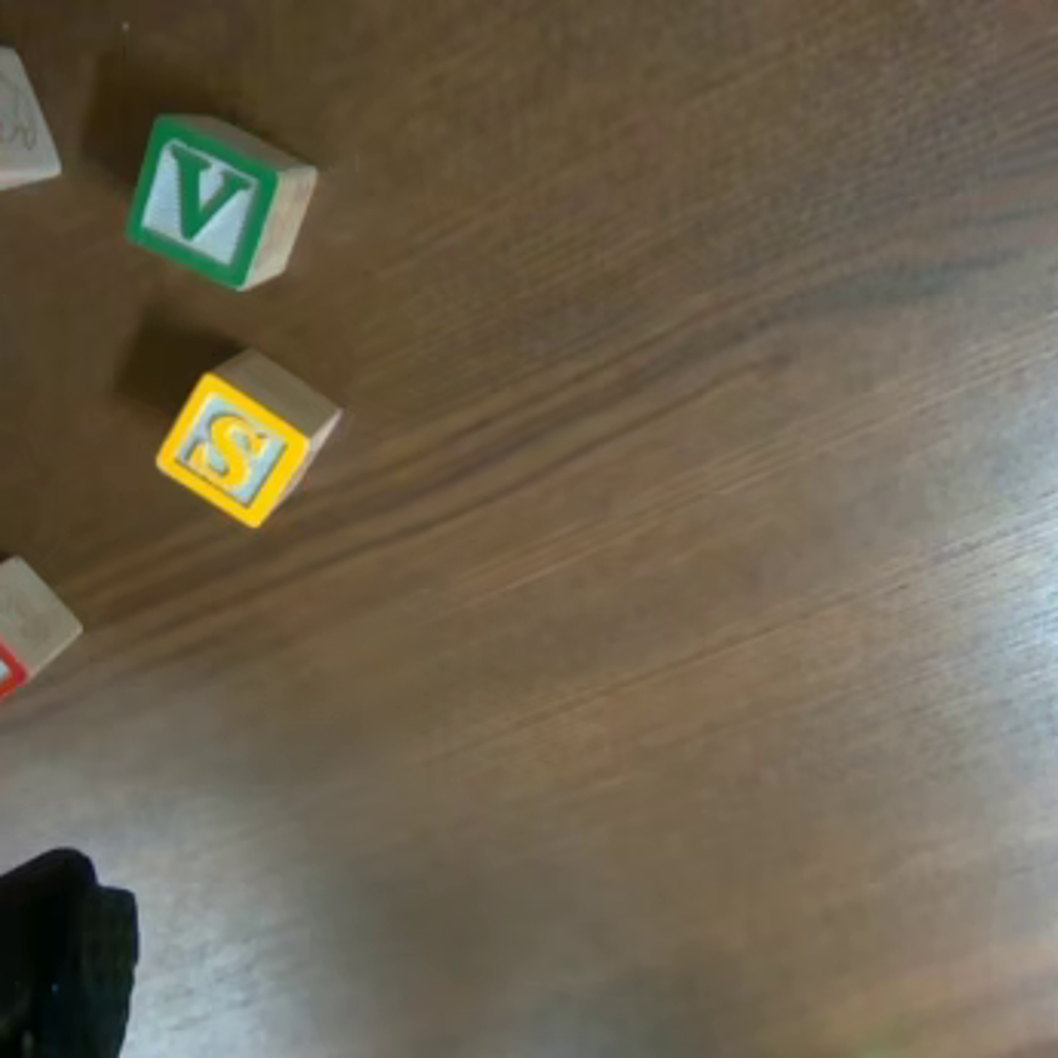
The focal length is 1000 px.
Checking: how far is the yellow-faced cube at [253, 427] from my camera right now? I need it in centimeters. 24.9 centimeters.
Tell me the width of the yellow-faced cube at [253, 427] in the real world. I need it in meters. 0.032 meters.
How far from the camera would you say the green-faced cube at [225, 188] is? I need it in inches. 8.9 inches.
